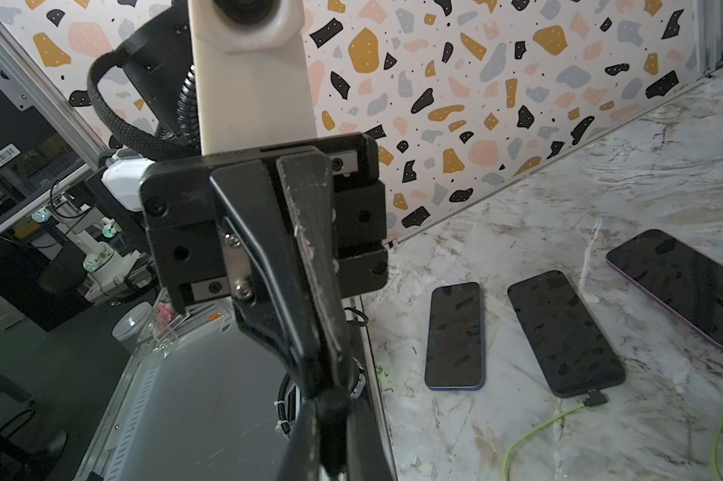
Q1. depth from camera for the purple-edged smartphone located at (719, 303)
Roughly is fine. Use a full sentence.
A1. The distance between the lens and the purple-edged smartphone located at (719, 303) is 37 centimetres.

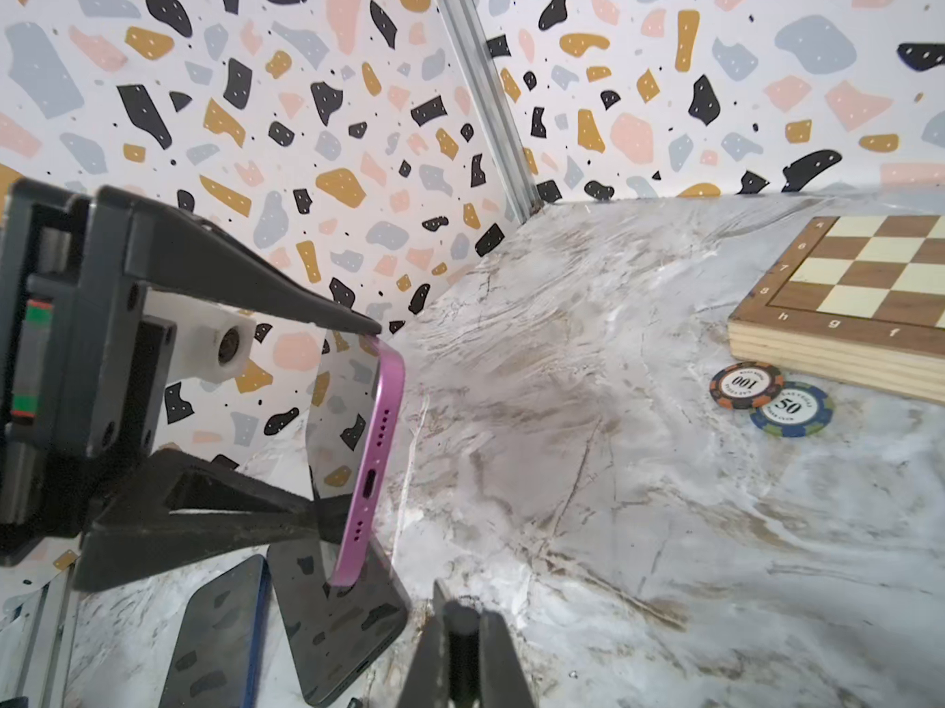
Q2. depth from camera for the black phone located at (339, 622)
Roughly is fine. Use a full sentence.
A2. The distance between the lens and the black phone located at (339, 622) is 29 centimetres.

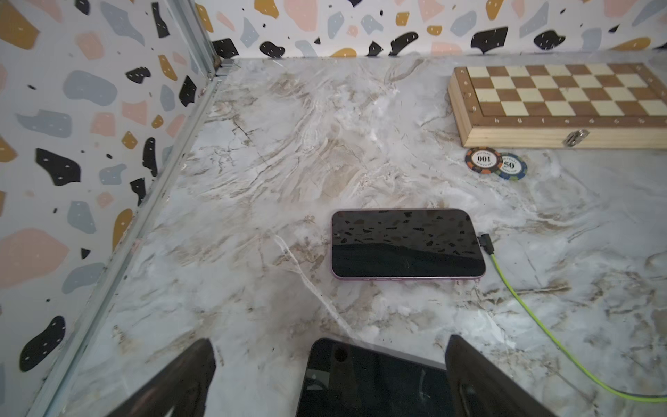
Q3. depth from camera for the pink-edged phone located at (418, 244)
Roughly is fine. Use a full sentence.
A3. The distance between the lens and the pink-edged phone located at (418, 244) is 23 centimetres.

